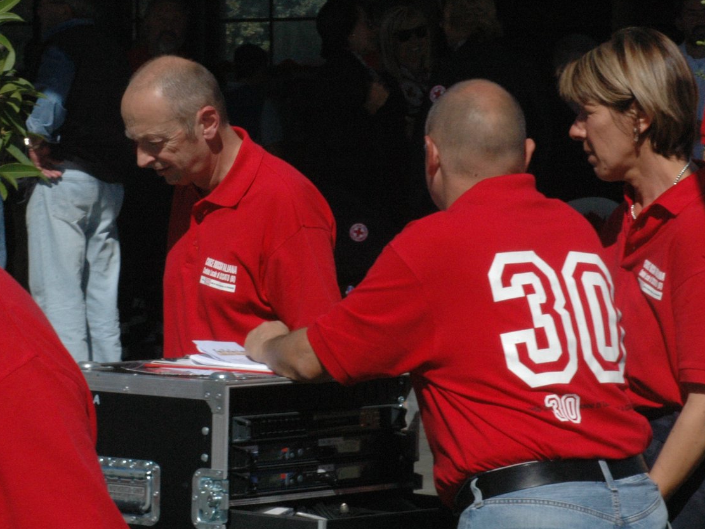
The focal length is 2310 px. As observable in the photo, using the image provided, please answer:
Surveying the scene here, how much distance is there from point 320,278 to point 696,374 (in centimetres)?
157

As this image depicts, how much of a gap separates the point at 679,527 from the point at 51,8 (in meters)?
6.88

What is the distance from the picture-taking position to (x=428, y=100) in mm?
11555

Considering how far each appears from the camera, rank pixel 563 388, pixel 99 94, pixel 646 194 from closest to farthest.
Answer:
pixel 563 388 → pixel 646 194 → pixel 99 94

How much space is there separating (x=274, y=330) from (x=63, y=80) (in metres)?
5.71

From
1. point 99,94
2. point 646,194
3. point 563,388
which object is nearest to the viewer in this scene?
point 563,388

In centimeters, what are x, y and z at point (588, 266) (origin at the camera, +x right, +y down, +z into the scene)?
(52, 0, 503)

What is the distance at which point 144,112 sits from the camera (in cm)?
687

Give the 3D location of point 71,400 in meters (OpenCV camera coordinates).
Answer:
(-0.34, 0.17, 2.83)

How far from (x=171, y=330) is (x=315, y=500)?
1.57m

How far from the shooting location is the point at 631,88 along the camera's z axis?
5573 mm

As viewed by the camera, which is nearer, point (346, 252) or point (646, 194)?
point (646, 194)

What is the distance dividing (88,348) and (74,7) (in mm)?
1751

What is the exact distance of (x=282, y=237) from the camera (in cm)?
648

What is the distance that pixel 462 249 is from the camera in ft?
15.9

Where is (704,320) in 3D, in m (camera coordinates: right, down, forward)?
(0.78, 0.12, 5.14)

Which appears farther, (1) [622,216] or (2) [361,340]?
(1) [622,216]

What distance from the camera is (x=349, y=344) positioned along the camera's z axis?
4.97 meters

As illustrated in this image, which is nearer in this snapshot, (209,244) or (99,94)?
(209,244)

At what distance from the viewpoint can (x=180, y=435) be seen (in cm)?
539

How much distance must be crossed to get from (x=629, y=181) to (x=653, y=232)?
288mm

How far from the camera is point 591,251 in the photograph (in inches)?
202

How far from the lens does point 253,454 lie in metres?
5.36
